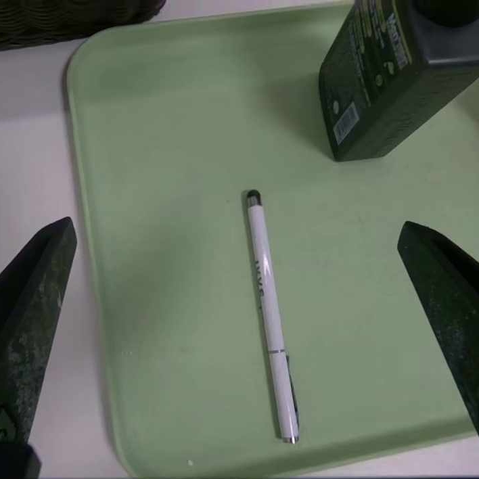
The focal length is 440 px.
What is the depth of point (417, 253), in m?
0.111
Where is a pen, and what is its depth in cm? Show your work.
Position in the image: (285, 401)
Opposite edges: (252, 190), (292, 443)
Size in the image = sqrt((292 - 252)**2 + (443 - 190)**2) = 256 px
True size ~ 14.0 cm
Distance from the camera = focal length * true size / size in the image = 440 * 14.0 / 256 = 24.1 cm
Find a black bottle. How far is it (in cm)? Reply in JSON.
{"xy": [415, 48], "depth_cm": 17.2}
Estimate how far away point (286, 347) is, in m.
0.243
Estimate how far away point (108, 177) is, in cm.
25.9
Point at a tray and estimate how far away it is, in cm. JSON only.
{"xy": [192, 90], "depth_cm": 27.4}
